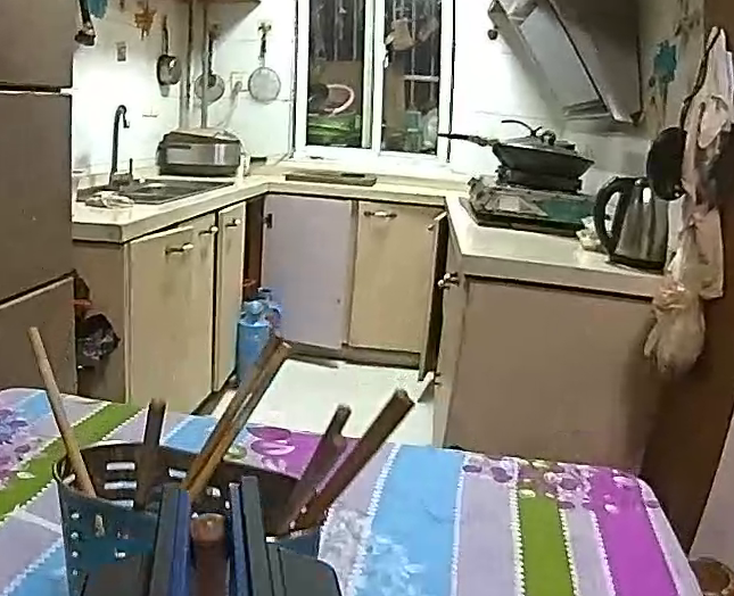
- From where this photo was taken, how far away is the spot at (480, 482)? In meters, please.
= 0.68
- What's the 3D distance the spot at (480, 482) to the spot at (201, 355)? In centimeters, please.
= 174
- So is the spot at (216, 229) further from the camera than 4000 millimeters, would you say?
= Nope.
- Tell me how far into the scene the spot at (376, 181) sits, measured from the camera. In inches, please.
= 125
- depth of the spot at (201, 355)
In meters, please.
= 2.29
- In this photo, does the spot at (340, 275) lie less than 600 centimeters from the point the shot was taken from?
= Yep.
